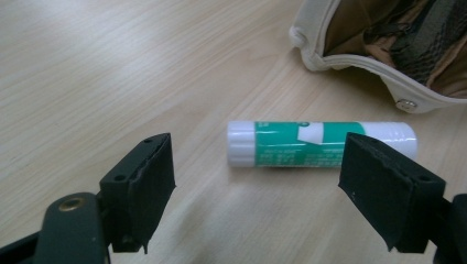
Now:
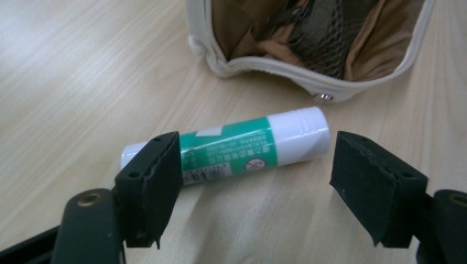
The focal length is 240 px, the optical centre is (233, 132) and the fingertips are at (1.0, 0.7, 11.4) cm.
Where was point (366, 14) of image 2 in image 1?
[449, 47]
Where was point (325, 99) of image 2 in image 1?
[409, 105]
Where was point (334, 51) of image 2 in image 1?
[427, 67]
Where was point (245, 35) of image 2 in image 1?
[355, 36]
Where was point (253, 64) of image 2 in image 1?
[355, 61]
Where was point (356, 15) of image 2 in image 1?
[447, 42]
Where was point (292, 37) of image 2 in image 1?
[395, 47]
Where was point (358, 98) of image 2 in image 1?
[431, 115]
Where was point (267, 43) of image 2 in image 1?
[372, 47]
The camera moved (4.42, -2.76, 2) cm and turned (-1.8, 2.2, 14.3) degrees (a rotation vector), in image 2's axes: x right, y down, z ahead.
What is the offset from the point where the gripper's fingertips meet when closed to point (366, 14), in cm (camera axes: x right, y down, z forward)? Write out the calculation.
Match in image 1: (449, 47)
Lens distortion: small
With the camera's turn undone = (449, 47) rotated by (1.8, -2.2, -14.3) degrees = (408, -8)
Parallax in x = 408 - 366 = 42 px
Pixels from centre = 408 - 233 = 175 px
Depth = (focal length * move right - pixels from centre * move ahead) / parallax = (240 * 4.42 - 175 * 2) / 42 = (1060.8 - 350) / 42 = 710.8 / 42 = 16.9 cm
Right of the camera = (x - centre x) * depth / focal length = (366 - 233) * 16.9 / 240 = 9.4 cm
Down from the camera = (y - centre y) * depth / focal length = (14 - 132) * 16.9 / 240 = -8.3 cm
From the fingertips = (right, down, depth) - fingertips = (9.4, -8.3, 16.9) - (1.0, 0.7, 11.4) = (8.4, -9.0, 5.5) cm
Between the fingers? no
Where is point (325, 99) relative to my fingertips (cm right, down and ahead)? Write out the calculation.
Match in image 1: (409, 105)
Lens distortion: small
With the camera's turn undone = (409, 105) rotated by (1.8, -2.2, -14.3) degrees = (384, 57)
Parallax in x = 384 - 325 = 59 px
Pixels from centre = 384 - 233 = 151 px
Depth = (focal length * move right - pixels from centre * move ahead) / parallax = (240 * 4.42 - 151 * 2) / 59 = (1060.8 - 302) / 59 = 758.8 / 59 = 12.9 cm
Right of the camera = (x - centre x) * depth / focal length = (325 - 233) * 12.9 / 240 = 4.9 cm
Down from the camera = (y - centre y) * depth / focal length = (99 - 132) * 12.9 / 240 = -1.8 cm
From the fingertips = (right, down, depth) - fingertips = (4.9, -1.8, 12.9) - (1.0, 0.7, 11.4) = (3.9, -2.5, 1.5) cm
Between the fingers? no
